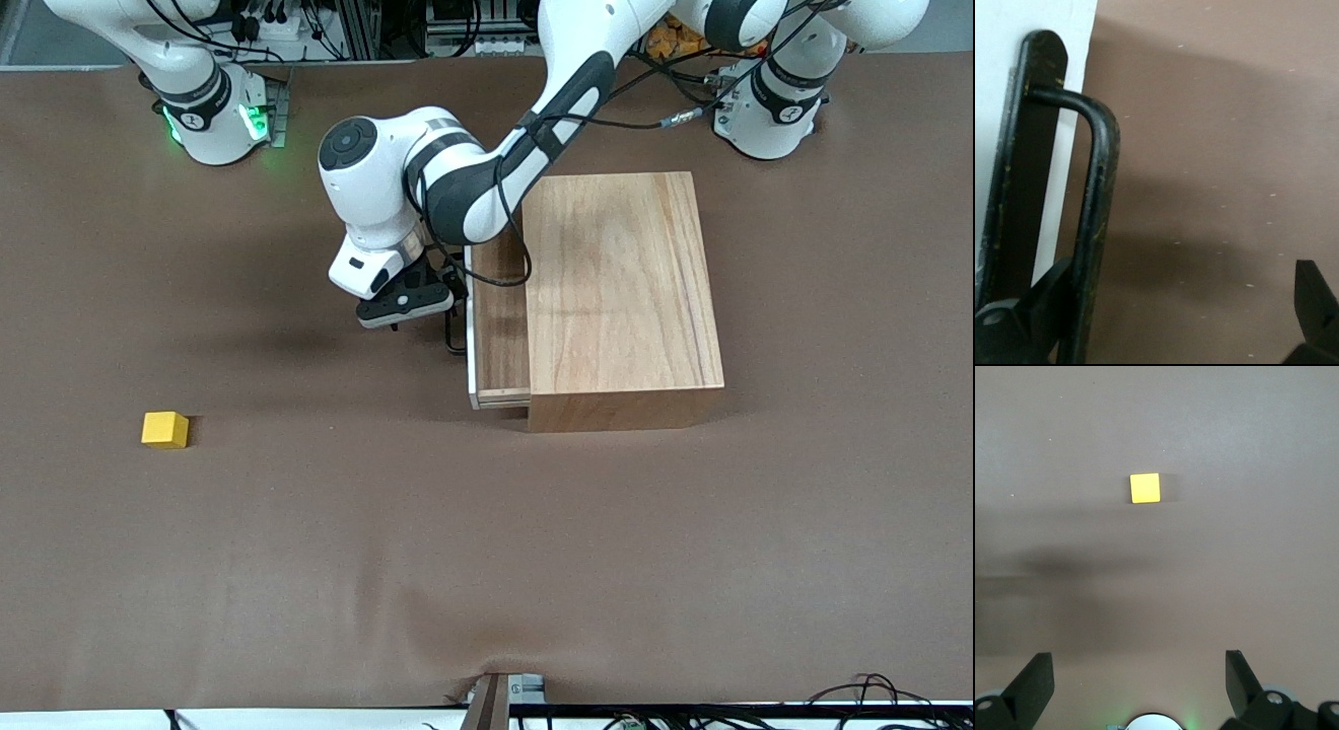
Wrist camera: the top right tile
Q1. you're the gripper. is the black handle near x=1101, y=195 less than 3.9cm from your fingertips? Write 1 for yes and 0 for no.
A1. 0

